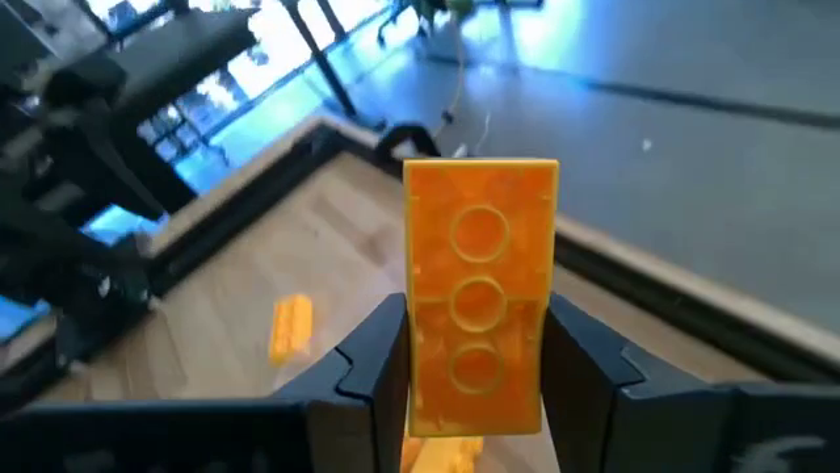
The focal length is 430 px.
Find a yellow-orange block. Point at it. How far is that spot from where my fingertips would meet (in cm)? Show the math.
Where the fingertips would meet: pixel (466, 310), depth ≈ 10.9 cm
Yellow-orange block: pixel (479, 296), depth ≈ 9.3 cm
Ahead = object depth - fingertip depth = 9.3 - 10.9 = -1.6 cm
Right of the fingertips ≈ 0.1 cm
Down from the fingertips ≈ -0.6 cm
Distance = sqrt(ahead^2 + right^2 + down^2) = sqrt((-1.6)^2 + 0.1^2 + (-0.6)^2) = 1.7 cm
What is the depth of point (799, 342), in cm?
24.4
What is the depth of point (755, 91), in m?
1.626
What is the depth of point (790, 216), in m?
1.235
